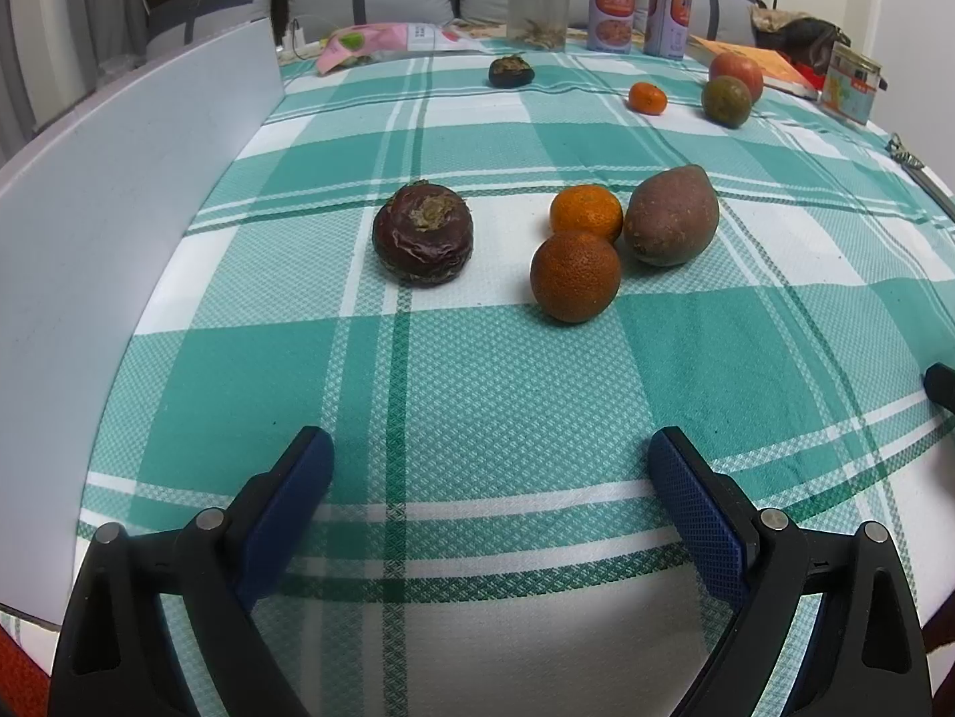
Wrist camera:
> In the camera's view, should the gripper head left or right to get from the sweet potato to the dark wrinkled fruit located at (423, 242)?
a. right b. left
b.
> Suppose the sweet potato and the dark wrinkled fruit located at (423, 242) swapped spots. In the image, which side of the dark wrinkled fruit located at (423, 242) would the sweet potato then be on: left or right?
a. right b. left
b.
